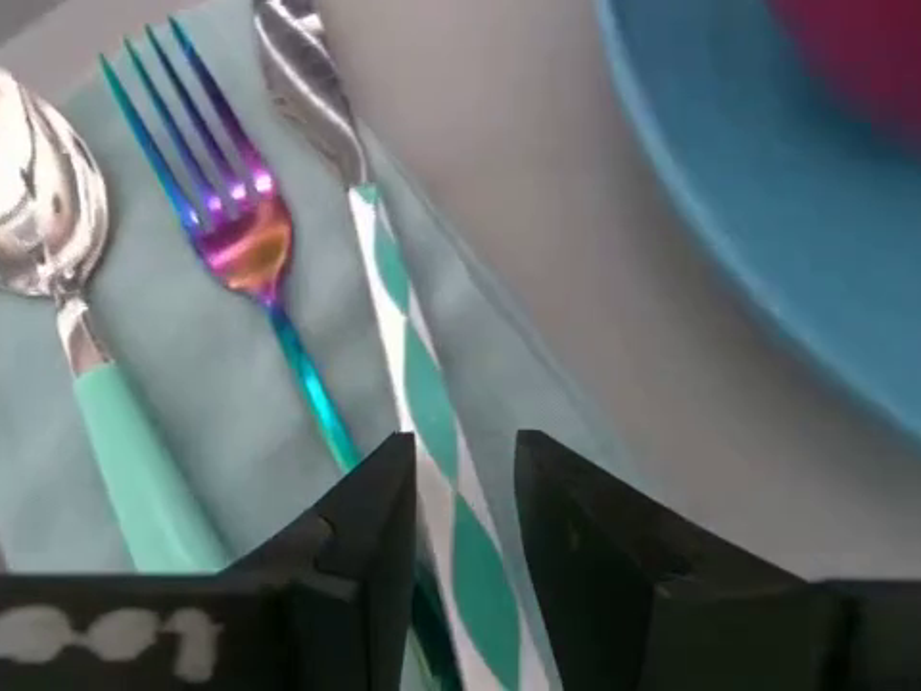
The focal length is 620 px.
Input: Suppose a robot labels objects in order along a horizontal pass, and the teal-handled spoon @ (18, 183) gets a later label than the knife @ (315, 85). Did it start at the right or left?
(A) left (B) right
Output: (B) right
Input: If this photo were rotated 90 degrees clockwise, would the knife @ (315, 85) be below or above the teal-handled spoon @ (18, 183)?
(A) below (B) above
Output: (A) below
Input: In a left-right mirrored copy of this photo, which side shows the teal napkin @ (8, 365), left or right?
(A) right (B) left
Output: (A) right
Input: The rainbow fork @ (229, 200) lands on which side, right or left, if the image is flipped side-to-side?
(A) right (B) left
Output: (A) right
